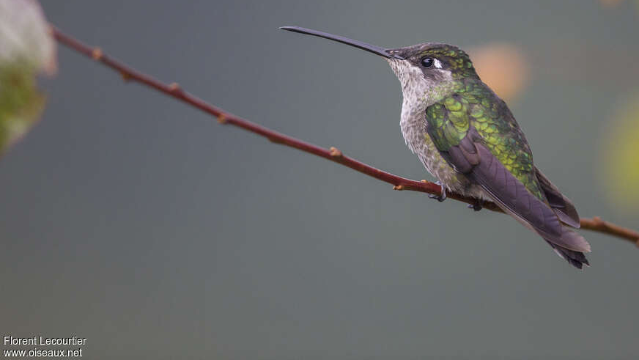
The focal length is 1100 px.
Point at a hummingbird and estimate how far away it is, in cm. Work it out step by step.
Position in the image: (473, 141)
Endpoints: (297, 26), (588, 263)
Size in the image = √((588 - 297)² + (263 - 26)²) = 375 px
Real size ≈ 11.5 cm
Depth = focal length · real size / size in the image = 1100 · 11.5 / 375 = 33.7 cm
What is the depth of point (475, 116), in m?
0.34
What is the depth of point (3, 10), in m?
0.23
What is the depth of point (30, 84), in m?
0.23
